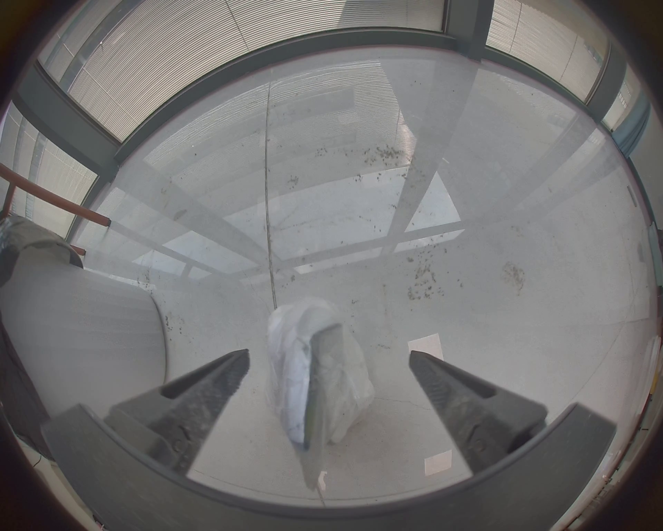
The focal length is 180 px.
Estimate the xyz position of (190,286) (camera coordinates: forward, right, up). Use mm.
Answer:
(189, -178, -24)

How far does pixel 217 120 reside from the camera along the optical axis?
0.280m

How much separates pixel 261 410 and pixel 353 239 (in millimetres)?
195

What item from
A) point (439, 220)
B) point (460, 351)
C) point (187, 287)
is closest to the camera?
point (460, 351)

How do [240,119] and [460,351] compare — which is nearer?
[460,351]

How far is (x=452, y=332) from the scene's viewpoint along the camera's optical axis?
0.437 feet

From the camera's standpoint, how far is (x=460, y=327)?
133 millimetres

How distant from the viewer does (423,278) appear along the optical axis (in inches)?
5.85

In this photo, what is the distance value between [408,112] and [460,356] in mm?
325

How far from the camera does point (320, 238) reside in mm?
174

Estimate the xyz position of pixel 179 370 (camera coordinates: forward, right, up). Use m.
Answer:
(0.166, -0.198, -0.134)

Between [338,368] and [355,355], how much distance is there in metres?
0.018

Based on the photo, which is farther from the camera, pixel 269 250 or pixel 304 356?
pixel 269 250

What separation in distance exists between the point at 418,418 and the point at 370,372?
0.214 feet

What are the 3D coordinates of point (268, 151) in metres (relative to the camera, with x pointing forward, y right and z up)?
(0.218, -0.089, 0.162)

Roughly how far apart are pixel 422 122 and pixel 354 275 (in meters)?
0.243

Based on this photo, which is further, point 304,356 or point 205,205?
point 205,205

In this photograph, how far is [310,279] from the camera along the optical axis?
166 millimetres

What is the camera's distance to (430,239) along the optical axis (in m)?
0.155

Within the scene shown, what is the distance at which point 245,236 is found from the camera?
0.191 m

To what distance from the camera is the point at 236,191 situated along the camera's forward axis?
21.0 cm

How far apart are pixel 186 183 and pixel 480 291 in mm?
439

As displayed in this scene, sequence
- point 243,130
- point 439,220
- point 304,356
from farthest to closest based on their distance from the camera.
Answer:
1. point 243,130
2. point 439,220
3. point 304,356
